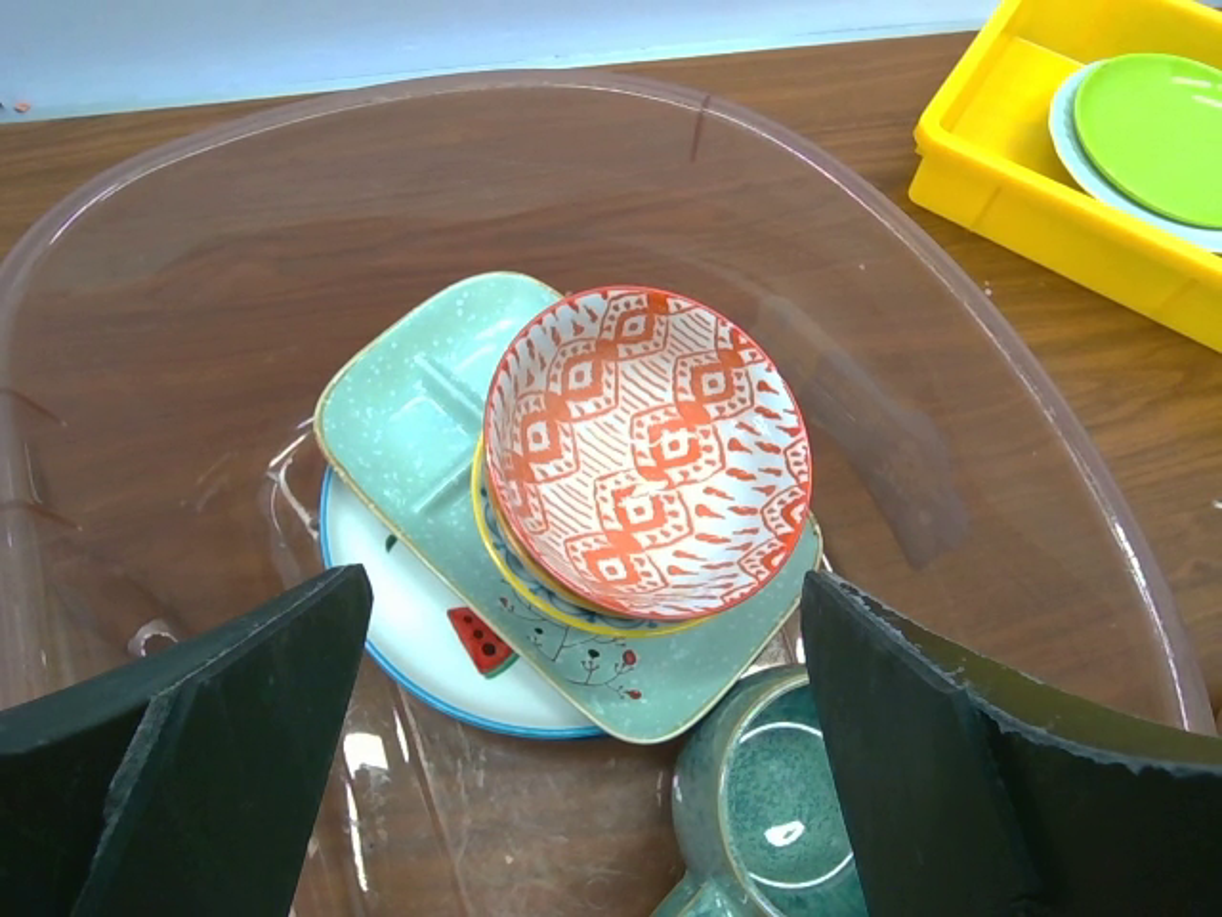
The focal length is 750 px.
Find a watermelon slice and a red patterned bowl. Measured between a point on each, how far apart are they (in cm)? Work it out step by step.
Watermelon slice: pixel (485, 648), depth ≈ 31.0 cm
Red patterned bowl: pixel (646, 434), depth ≈ 29.8 cm
Offset in the image plane ≈ 11.1 cm
Depth offset = 31.0 - 29.8 = 1.2 cm
Distance = √(offset in the image plane² + depth offset²) = √(11.1² + 1.2²) = 11.2 cm
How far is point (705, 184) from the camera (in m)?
0.326
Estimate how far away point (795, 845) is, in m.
0.324
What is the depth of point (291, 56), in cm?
52.9
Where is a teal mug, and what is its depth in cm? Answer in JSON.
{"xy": [760, 831], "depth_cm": 32.5}
